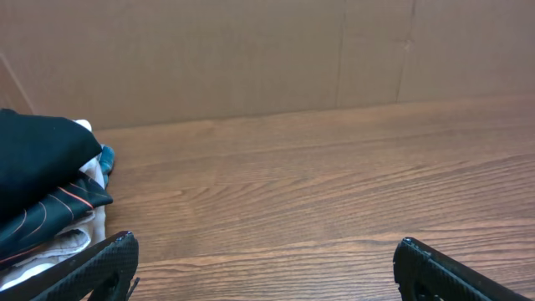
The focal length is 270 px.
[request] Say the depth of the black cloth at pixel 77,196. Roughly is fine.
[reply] It's roughly 257 mm from the lens.
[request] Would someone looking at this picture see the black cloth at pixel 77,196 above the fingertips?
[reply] Yes.
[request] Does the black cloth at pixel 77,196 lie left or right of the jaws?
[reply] Should be left.
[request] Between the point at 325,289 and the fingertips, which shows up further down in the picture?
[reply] The point at 325,289 is further down in the picture.
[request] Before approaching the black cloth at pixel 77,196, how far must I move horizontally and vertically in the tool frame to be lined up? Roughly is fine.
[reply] The alignment correction needed for the black cloth at pixel 77,196 in the tool frame is 182 mm to the left and 80 mm down.
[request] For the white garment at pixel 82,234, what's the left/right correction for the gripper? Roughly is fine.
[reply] 184 mm to the left to line up with the white garment.
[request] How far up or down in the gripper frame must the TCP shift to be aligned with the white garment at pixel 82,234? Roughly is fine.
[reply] In the end effector's frame, the vertical correction needed to align with the white garment at pixel 82,234 is 119 mm down.
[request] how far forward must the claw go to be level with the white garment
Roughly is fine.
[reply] 132 mm.
